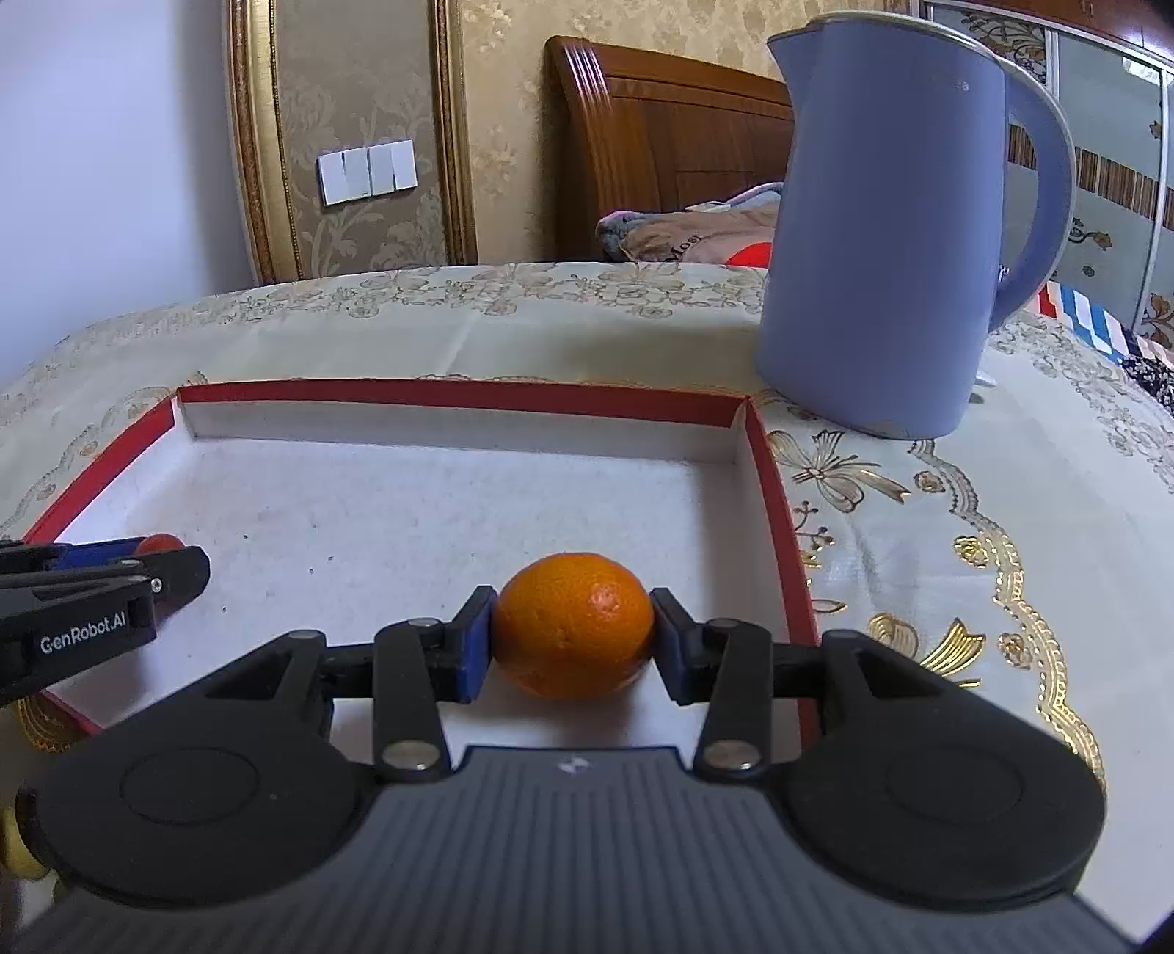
**Is the breadth of the round orange citrus fruit smaller than 7 centimetres? Reply YES or NO.**
YES

**Tell me the distance from the camera to the round orange citrus fruit. Round it. Say it as you would aloud.**
eleven centimetres

